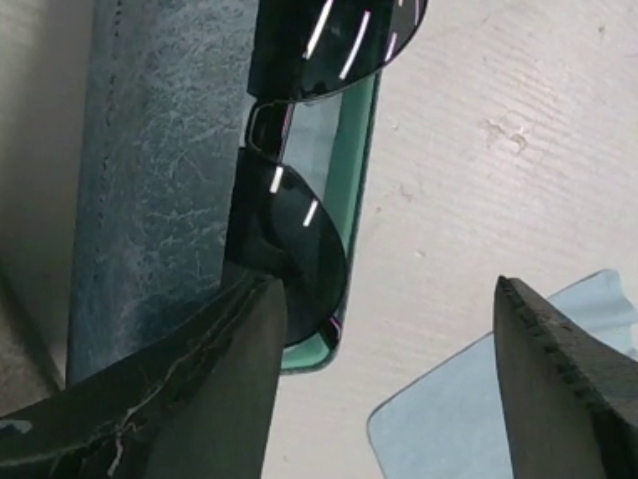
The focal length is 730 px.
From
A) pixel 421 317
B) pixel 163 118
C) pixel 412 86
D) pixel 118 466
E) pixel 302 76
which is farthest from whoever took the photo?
pixel 421 317

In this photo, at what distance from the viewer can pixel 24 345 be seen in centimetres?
17.9

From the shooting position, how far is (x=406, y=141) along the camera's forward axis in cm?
24.7

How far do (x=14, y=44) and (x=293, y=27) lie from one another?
71mm

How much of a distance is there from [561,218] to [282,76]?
0.151 m

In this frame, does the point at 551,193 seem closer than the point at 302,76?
No

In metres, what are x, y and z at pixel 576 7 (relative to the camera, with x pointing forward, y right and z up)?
(0.260, 0.097, 0.089)

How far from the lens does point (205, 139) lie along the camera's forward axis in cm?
13.3

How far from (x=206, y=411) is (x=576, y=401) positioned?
0.047m

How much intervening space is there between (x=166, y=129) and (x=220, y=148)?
1.0 cm

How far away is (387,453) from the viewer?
11.24 inches

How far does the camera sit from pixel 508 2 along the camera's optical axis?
247mm

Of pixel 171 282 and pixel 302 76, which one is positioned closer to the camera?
pixel 171 282

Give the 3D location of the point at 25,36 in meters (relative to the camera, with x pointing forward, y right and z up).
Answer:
(0.187, -0.076, 0.053)

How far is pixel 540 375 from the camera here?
4.07 inches

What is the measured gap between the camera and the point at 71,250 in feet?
0.686

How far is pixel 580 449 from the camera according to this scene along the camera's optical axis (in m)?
0.083

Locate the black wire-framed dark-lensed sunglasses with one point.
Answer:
(324, 17)
